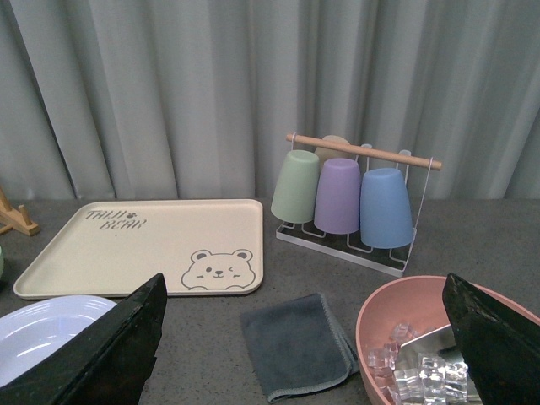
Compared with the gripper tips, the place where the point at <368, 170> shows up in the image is higher.
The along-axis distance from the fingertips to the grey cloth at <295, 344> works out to 7.9 inches.
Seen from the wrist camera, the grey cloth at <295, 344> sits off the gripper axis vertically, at 11.4 inches down.
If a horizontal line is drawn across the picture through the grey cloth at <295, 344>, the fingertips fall above it.
